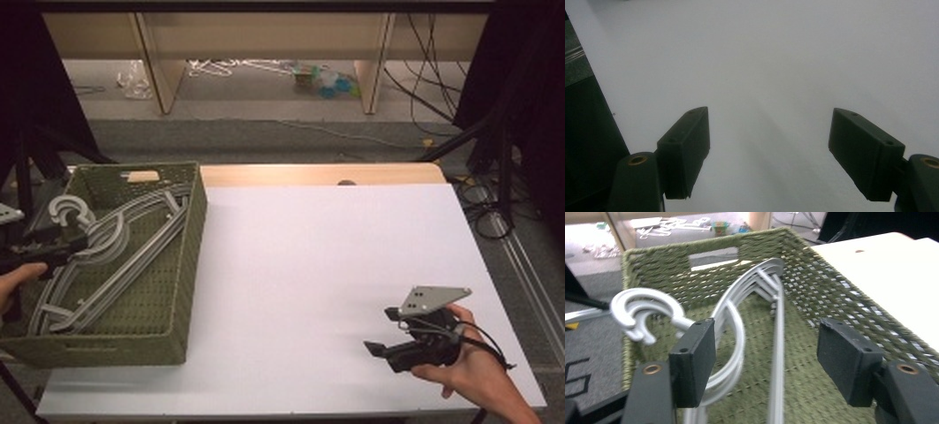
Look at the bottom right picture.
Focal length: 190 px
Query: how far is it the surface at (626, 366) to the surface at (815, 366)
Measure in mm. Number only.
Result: 237
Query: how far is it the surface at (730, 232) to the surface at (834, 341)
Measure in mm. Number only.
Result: 2054
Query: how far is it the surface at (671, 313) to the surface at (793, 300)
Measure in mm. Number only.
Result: 230
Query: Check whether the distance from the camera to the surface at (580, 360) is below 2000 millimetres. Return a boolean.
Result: true
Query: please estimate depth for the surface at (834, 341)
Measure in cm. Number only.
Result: 8.8
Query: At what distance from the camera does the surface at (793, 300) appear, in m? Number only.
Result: 0.362
